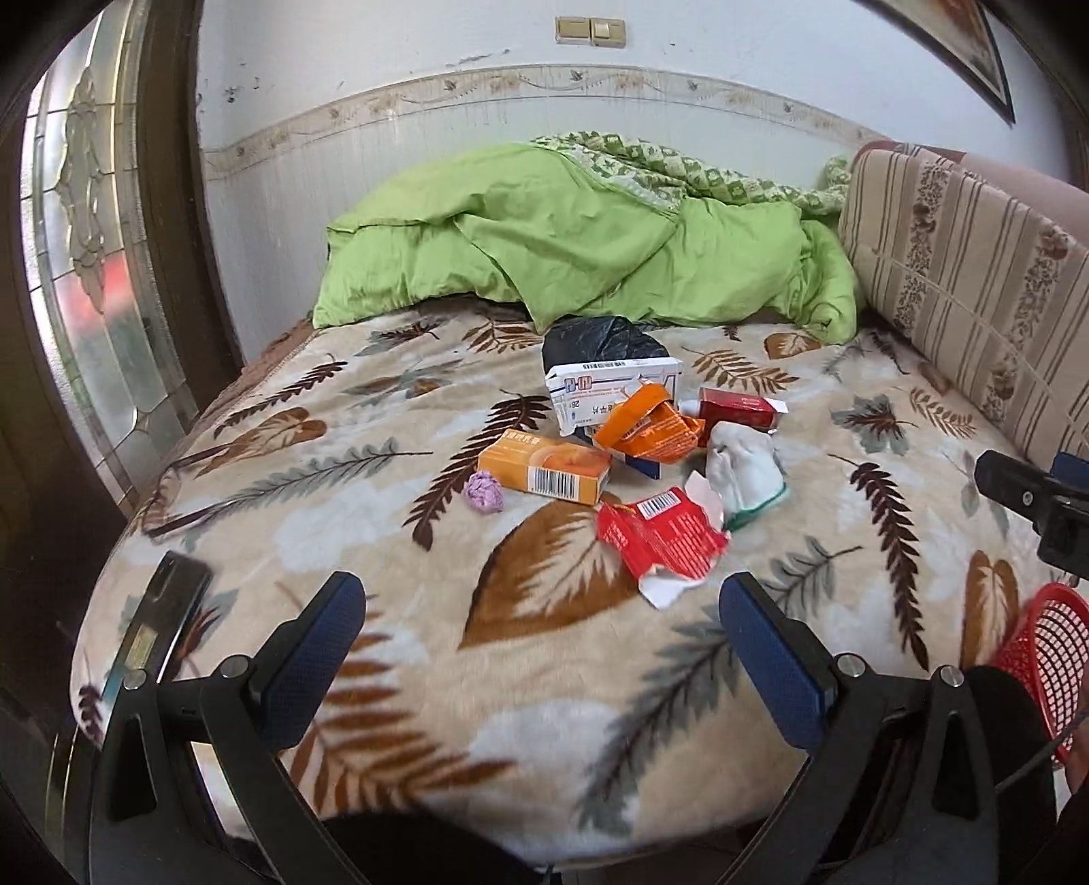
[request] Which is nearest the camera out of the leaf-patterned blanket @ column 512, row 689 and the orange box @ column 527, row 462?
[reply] The leaf-patterned blanket.
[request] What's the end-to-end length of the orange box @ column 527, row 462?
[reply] 105 mm.
